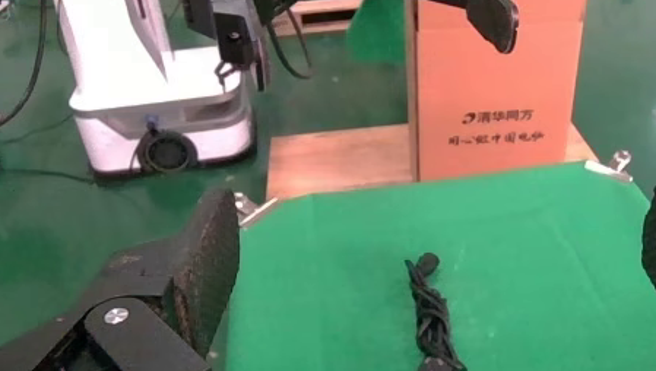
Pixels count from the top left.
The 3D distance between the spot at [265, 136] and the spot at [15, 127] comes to 3.5 ft.
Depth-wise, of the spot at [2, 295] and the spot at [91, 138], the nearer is the spot at [2, 295].
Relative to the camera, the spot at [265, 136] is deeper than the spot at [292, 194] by 1.1 ft.
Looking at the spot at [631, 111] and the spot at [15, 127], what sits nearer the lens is the spot at [631, 111].
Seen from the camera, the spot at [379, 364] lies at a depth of 2.3 ft.
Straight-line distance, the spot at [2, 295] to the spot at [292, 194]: 2.8 ft.
